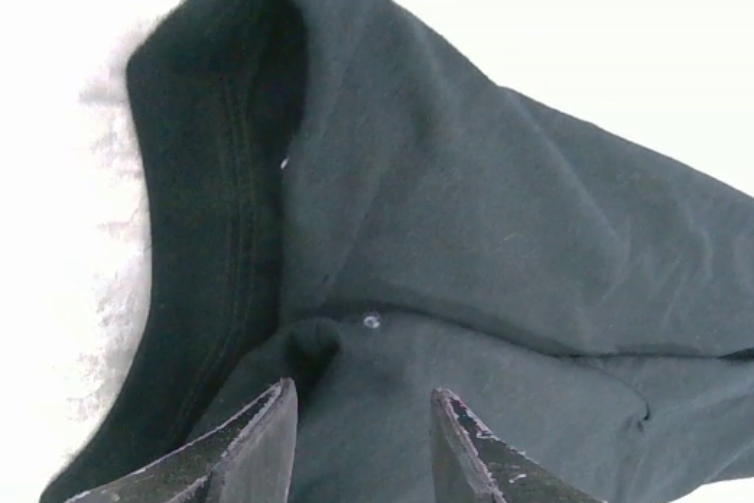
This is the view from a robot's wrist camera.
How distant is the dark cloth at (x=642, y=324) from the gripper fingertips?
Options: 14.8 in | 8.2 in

8.2 in

